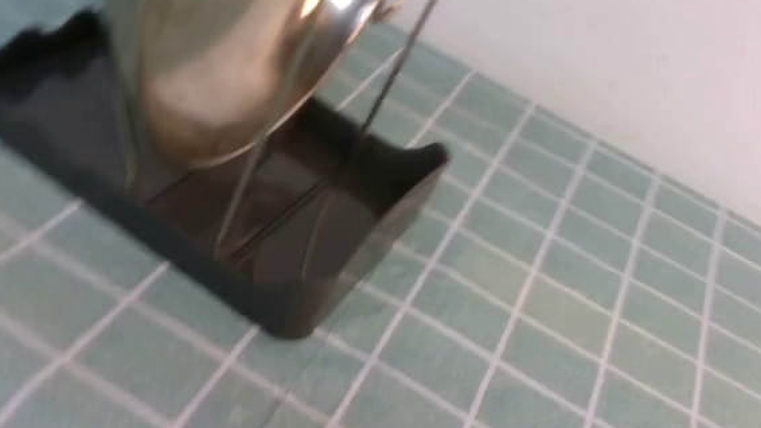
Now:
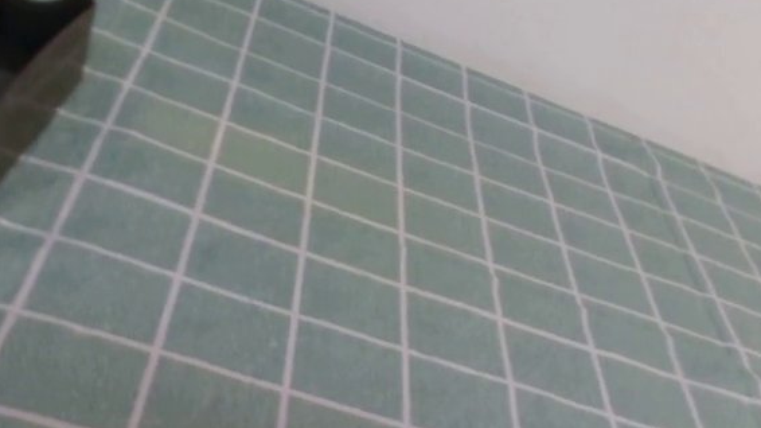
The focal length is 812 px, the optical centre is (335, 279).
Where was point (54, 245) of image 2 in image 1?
[371, 369]
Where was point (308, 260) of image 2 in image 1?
[594, 426]
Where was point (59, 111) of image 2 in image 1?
[395, 244]
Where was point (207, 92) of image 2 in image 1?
[524, 240]
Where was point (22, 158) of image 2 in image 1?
[359, 284]
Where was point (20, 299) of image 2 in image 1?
[338, 415]
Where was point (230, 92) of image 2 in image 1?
[544, 242]
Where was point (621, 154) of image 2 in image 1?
out of view
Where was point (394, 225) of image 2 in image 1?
[689, 407]
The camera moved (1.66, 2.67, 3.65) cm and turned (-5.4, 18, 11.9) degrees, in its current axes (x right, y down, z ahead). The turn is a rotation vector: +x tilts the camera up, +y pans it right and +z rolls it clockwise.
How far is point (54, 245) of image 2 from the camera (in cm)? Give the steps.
Match in image 1: (371, 369)
Lens distortion: small
With the camera's turn undone = (371, 369) rotated by (5.4, -18, -11.9) degrees = (123, 311)
Parallax in x = 123 - 54 = 69 px
Pixels from centre = 123 - 335 = -212 px
Depth = (focal length · move right - pixels from centre · move ahead) / parallax = (812 · 1.66 - (-212) · 3.65) / 69 = (1347.92 - (-773.8)) / 69 = 2121.72 / 69 = 30.7 cm
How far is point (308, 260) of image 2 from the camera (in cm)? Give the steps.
Match in image 1: (594, 426)
Lens distortion: small
With the camera's turn undone = (594, 426) rotated by (5.4, -18, -11.9) degrees = (346, 315)
Parallax in y = 315 - 260 = 55 px
Pixels from centre = 315 - 279 = 36 px
Depth = (focal length · move down - pixels from centre · move ahead) / parallax = (812 · 2.67 - 36 · 3.65) / 55 = (2168.04 - 131.4) / 55 = 2036.64 / 55 = 37.0 cm
